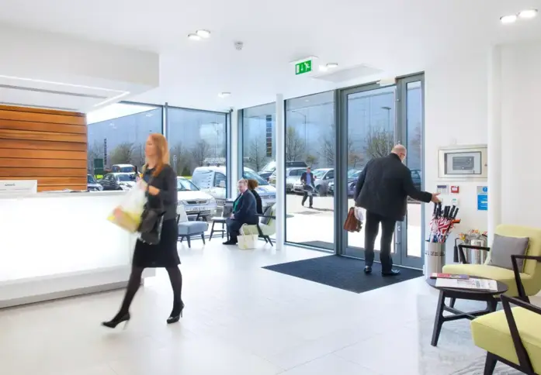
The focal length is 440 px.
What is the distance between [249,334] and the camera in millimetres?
3461

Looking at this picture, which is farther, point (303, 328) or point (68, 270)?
point (68, 270)

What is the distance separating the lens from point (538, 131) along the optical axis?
4.57 meters

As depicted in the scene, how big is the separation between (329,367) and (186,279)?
2.81m

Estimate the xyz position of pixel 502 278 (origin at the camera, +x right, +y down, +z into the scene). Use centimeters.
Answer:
(196, 77, 370)

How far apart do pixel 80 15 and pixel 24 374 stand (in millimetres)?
2930

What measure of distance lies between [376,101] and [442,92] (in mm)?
1196

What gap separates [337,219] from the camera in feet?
23.6

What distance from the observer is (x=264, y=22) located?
4.05 m

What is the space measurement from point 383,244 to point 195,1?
11.8 ft

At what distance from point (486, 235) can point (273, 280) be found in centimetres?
248

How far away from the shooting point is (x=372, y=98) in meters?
6.60

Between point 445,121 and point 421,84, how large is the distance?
734mm

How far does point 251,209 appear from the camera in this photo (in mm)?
7734

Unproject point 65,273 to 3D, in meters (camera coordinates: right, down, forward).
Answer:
(-2.06, 0.87, 4.40)

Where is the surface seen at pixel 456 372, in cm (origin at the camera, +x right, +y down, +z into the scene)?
(118, 118, 278)

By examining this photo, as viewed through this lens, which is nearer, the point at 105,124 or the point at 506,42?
the point at 506,42

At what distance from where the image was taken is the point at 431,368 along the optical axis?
2836mm

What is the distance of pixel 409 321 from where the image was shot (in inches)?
148

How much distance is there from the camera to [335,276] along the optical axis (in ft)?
17.9

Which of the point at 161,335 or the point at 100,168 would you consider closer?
the point at 161,335

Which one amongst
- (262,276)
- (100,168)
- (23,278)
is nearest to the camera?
(23,278)

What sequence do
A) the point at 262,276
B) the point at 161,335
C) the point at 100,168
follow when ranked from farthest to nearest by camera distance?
the point at 100,168
the point at 262,276
the point at 161,335
